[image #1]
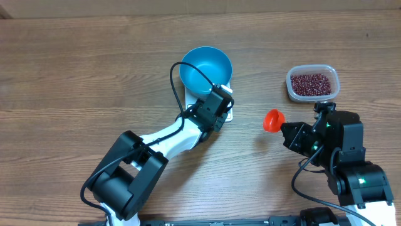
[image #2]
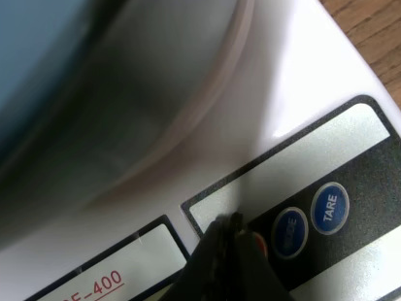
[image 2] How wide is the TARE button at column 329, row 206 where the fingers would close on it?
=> 0.4 inches
